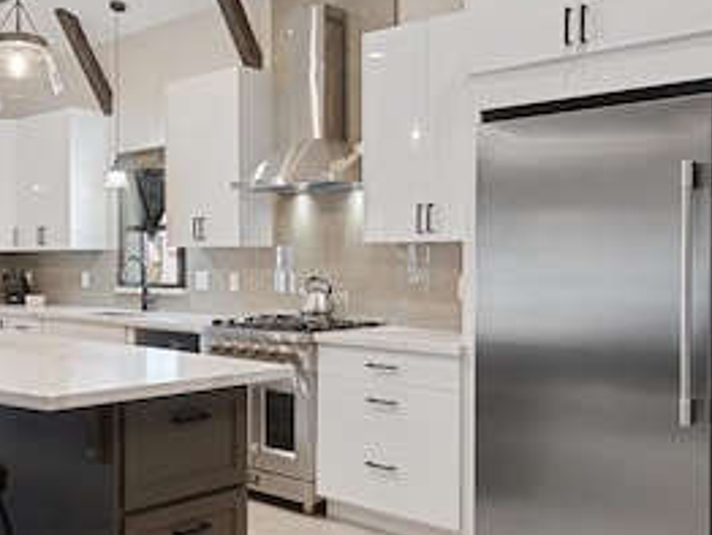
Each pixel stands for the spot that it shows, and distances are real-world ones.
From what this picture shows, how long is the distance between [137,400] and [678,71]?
7.16 ft

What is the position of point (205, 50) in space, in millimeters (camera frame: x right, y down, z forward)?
(-1030, -1465, 5832)

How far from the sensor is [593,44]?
11.4ft

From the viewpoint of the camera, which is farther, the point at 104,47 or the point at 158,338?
the point at 104,47

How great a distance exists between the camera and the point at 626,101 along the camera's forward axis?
344 centimetres

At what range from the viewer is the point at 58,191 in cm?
630

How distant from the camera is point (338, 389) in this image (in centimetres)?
433

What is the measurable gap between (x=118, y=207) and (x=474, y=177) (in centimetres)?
348

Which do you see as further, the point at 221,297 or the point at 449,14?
the point at 221,297

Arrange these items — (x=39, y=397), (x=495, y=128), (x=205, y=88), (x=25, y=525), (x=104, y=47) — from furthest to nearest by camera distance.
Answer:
1. (x=104, y=47)
2. (x=205, y=88)
3. (x=495, y=128)
4. (x=25, y=525)
5. (x=39, y=397)

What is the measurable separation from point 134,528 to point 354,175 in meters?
2.57

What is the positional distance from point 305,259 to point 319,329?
0.86 metres

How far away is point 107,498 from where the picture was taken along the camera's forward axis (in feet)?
8.84

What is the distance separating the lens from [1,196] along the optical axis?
658 centimetres

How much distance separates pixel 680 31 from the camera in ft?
10.9

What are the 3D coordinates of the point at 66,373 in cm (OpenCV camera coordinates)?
(-95, 35, 275)

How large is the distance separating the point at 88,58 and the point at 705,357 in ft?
15.8

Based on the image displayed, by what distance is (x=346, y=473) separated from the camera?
14.2 ft

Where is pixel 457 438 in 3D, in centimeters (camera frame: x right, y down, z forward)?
(40, 73, 391)

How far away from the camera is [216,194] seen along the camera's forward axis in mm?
5301

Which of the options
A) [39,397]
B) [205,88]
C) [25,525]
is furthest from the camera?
[205,88]

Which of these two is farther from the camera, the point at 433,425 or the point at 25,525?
the point at 433,425

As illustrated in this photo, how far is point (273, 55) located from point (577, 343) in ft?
9.47
